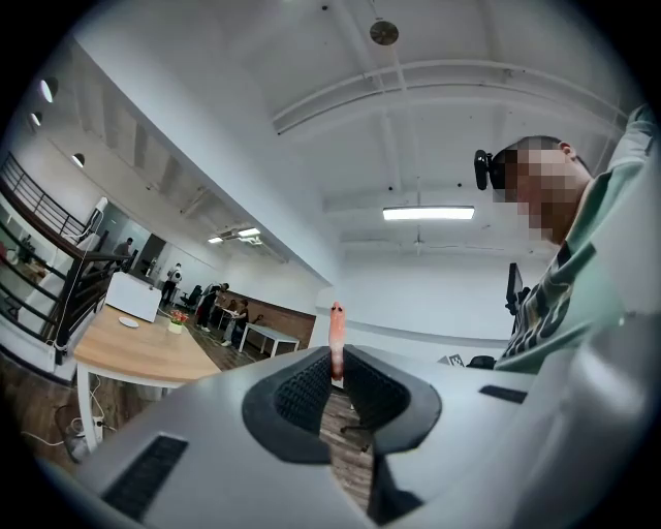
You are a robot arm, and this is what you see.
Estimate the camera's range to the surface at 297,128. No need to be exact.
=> 167cm
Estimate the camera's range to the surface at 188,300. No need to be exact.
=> 452cm
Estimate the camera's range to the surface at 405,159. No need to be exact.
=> 179cm
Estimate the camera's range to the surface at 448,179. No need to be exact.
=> 177cm
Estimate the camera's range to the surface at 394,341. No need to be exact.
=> 265cm
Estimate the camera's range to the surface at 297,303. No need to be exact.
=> 390cm
